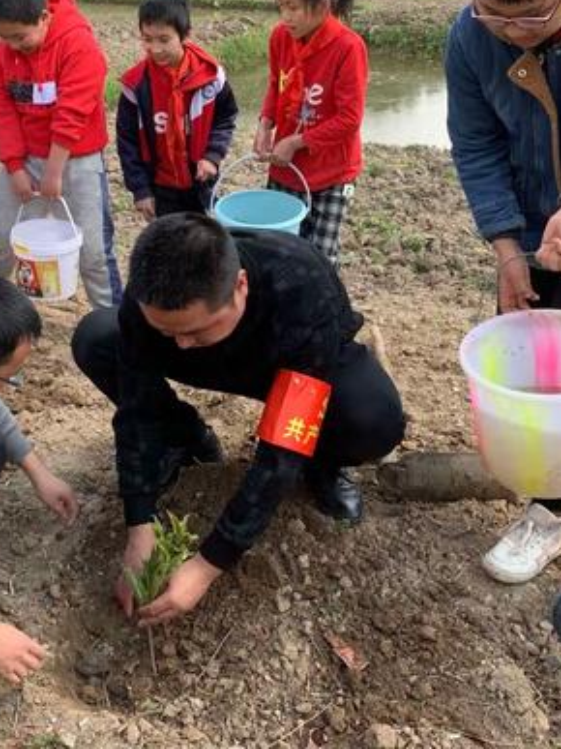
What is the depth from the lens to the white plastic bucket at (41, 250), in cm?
358.0
